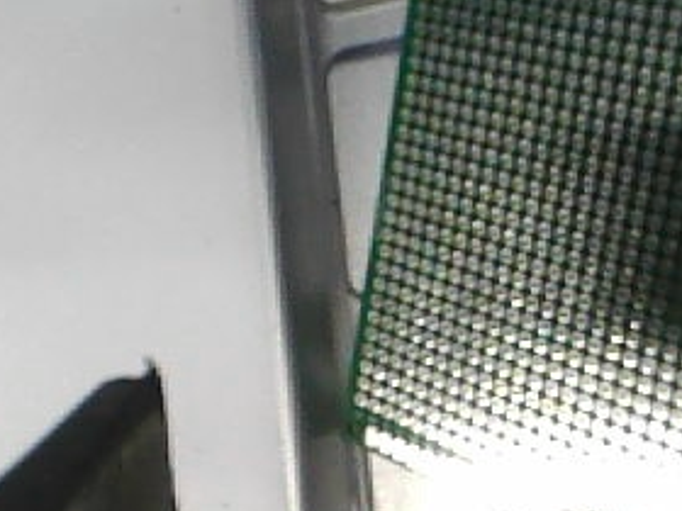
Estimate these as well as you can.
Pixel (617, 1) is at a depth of 0.146 m.
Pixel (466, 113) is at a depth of 0.163 m.
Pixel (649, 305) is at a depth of 0.149 m.
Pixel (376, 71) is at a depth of 0.174 m.
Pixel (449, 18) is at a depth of 0.163 m.
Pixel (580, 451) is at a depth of 0.158 m.
